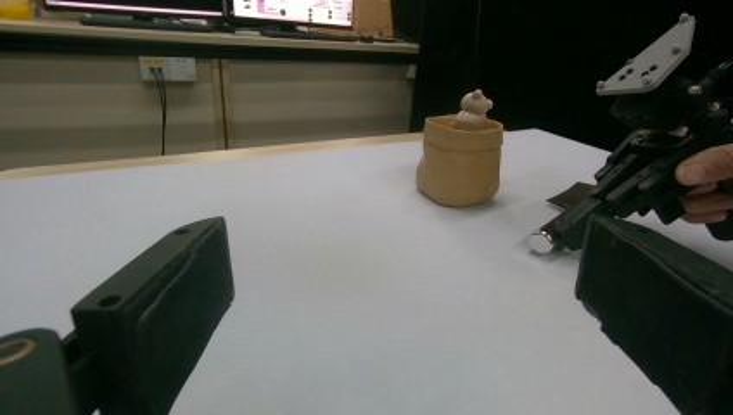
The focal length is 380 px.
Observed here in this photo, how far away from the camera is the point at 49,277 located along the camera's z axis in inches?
9.11

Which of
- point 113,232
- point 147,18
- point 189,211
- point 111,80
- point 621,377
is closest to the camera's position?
point 621,377

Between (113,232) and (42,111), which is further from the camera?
(42,111)

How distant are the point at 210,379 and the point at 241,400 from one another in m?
0.02

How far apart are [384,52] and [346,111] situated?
0.33m

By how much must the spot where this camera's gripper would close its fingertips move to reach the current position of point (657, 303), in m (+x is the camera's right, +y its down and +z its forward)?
(0.042, 0.010, -0.047)

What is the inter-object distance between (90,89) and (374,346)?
1397 mm

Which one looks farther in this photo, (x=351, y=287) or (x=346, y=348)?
(x=351, y=287)

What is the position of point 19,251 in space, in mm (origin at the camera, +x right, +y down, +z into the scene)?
(-235, 29, 252)

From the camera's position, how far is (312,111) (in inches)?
63.68

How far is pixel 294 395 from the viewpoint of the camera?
0.571 ft

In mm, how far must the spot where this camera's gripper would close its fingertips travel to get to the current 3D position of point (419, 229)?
216

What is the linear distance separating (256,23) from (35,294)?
1707 millimetres

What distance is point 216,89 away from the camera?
54.36 inches

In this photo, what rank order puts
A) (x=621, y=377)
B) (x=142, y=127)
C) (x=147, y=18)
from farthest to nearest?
(x=147, y=18) > (x=142, y=127) > (x=621, y=377)

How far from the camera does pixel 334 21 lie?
5.957 ft

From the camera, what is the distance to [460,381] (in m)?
0.19

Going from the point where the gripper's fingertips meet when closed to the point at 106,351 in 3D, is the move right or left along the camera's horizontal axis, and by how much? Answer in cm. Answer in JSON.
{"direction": "left", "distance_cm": 5.0}

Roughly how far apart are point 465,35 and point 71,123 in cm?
139.0

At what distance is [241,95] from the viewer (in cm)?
144.7

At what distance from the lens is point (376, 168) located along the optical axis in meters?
0.45

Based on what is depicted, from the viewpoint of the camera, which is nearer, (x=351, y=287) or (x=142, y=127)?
(x=351, y=287)

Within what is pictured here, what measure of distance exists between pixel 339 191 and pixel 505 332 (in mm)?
214

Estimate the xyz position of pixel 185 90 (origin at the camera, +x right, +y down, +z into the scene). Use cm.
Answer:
(-64.5, -41.8, 132.9)

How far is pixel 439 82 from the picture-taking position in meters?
1.49

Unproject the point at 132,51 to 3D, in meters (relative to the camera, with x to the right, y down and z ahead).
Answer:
(-0.724, -0.485, 1.147)

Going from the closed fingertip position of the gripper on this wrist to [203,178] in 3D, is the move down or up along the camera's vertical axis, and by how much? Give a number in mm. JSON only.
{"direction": "up", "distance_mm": 37}
